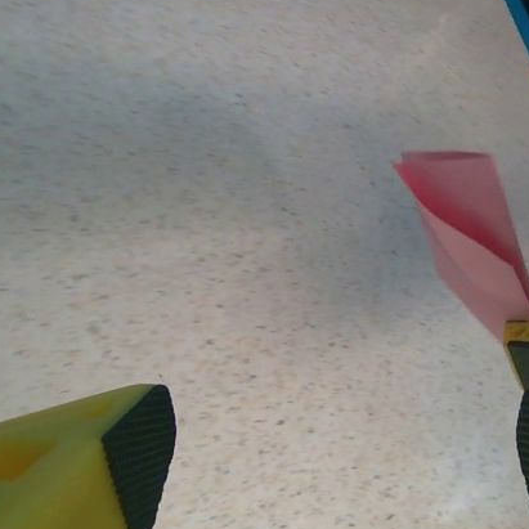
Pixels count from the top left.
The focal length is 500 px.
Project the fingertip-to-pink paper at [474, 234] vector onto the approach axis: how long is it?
0.188m
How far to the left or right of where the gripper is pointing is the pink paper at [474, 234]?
0.073m right
